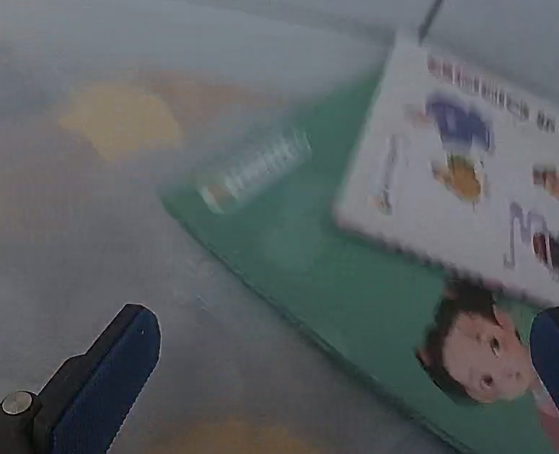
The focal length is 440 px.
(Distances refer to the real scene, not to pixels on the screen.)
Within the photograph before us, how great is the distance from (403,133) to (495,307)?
0.086 meters

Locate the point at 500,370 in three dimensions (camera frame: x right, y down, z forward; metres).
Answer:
(0.073, 0.051, 0.132)

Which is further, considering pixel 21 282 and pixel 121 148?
pixel 121 148

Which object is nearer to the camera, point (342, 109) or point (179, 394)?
point (179, 394)

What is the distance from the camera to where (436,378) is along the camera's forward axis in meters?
0.127

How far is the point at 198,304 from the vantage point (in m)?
0.137

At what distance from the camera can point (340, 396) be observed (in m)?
0.126

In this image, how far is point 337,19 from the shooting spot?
24.3cm

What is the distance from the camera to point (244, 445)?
0.369 ft

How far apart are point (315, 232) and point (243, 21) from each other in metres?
0.139

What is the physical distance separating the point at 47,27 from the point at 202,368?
19.1 centimetres

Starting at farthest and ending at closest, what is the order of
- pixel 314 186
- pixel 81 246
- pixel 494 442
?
pixel 314 186 → pixel 81 246 → pixel 494 442

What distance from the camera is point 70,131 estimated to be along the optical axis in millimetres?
161

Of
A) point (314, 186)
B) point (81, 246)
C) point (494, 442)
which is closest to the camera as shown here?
point (494, 442)

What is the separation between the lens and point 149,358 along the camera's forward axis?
0.344ft

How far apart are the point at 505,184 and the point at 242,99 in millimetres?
124

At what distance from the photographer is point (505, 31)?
231 mm

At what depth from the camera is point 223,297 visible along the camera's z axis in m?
0.139

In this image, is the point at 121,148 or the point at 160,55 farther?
the point at 160,55

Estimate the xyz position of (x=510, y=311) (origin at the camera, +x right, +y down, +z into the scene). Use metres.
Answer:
(0.083, 0.033, 0.146)

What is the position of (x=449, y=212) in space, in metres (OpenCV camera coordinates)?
(0.065, -0.005, 0.163)

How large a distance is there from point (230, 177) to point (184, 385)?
2.97 inches

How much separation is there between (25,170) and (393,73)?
0.181 metres
